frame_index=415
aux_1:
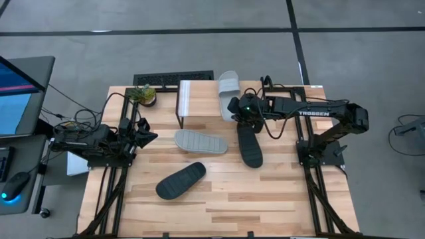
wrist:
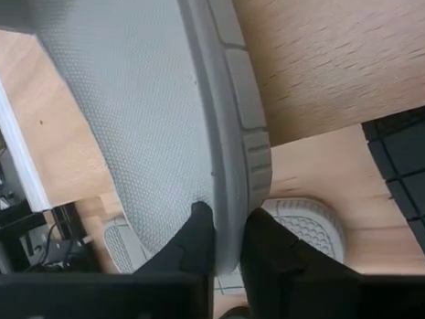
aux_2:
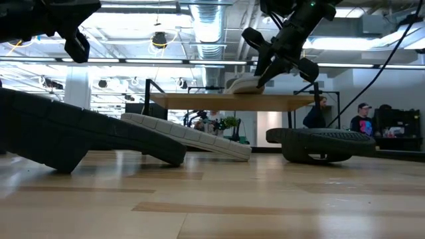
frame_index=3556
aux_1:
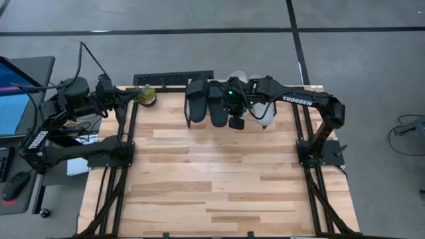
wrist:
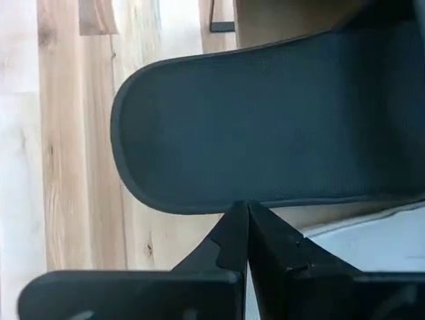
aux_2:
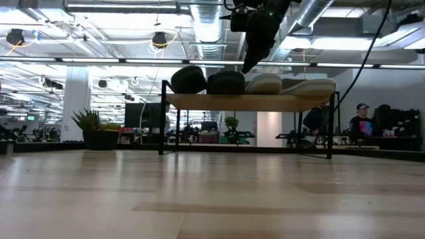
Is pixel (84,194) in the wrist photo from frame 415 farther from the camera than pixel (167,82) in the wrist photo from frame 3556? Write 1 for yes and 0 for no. 1
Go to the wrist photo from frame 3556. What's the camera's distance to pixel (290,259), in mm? about 63 millimeters
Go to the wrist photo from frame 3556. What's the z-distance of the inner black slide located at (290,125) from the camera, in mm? about 137 millimeters
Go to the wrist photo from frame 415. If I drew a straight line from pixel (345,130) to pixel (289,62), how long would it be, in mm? about 157 millimeters
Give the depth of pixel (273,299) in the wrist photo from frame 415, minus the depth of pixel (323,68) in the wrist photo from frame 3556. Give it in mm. -74 millimeters
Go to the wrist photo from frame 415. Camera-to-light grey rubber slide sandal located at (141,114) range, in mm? about 121 millimeters
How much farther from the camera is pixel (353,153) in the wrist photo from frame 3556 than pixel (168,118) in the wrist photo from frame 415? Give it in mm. 23 millimeters
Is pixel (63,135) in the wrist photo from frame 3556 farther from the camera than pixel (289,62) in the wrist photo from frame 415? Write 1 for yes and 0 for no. 1
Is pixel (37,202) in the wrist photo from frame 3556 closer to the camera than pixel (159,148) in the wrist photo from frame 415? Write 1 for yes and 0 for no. 0
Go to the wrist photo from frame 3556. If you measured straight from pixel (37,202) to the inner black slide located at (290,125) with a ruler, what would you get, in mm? about 272 millimeters
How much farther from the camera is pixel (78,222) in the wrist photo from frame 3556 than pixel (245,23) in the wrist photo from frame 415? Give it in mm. 191 millimeters
